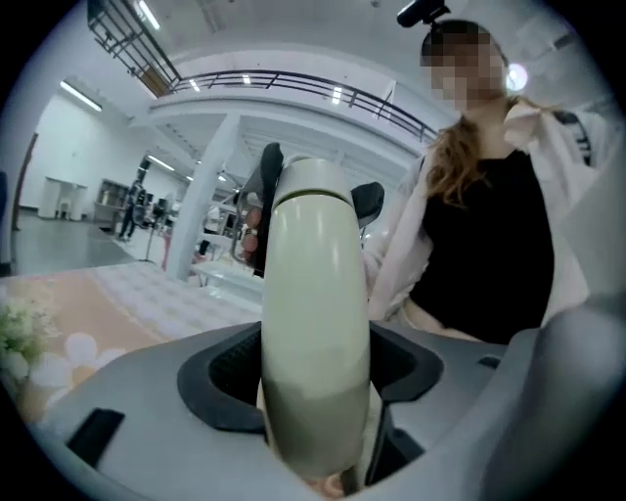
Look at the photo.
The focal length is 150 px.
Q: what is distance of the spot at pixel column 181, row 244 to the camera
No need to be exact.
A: 54 inches
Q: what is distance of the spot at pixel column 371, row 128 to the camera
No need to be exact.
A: 56 inches
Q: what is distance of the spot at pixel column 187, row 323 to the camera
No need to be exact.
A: 10 inches
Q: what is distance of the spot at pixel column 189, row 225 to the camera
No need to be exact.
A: 55 inches
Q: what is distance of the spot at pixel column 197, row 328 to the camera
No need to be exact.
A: 10 inches
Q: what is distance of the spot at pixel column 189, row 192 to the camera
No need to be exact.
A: 54 inches
